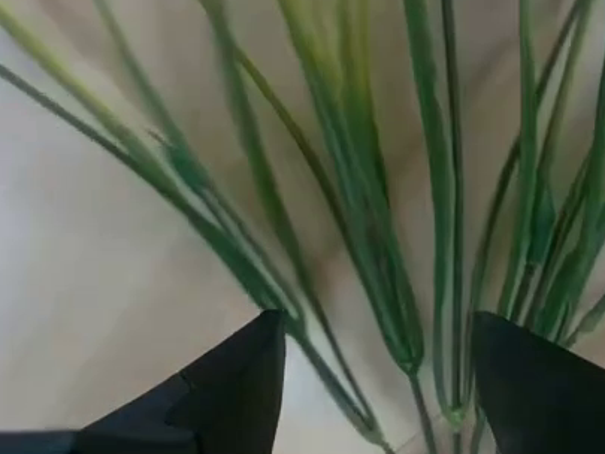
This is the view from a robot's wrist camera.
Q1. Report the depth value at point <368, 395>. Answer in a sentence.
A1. The z-distance from the camera to point <368, 395> is 14.4 centimetres.

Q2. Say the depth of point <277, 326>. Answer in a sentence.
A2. The scene depth at point <277, 326> is 9.8 centimetres.

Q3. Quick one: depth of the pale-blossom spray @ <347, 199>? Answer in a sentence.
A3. The pale-blossom spray @ <347, 199> appears at a camera distance of 13.1 centimetres.

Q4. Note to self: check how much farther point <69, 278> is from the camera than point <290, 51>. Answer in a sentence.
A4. Relative to point <290, 51>, point <69, 278> is further back by 2.1 centimetres.

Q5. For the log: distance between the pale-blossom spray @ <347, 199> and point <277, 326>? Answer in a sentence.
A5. Measured point to point, the pale-blossom spray @ <347, 199> and point <277, 326> are 4.7 centimetres apart.

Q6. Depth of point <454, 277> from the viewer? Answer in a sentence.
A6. Looking through the camera, point <454, 277> is about 13.3 centimetres away.

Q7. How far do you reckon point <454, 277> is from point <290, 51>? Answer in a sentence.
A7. The distance of point <454, 277> from point <290, 51> is about 7.5 centimetres.

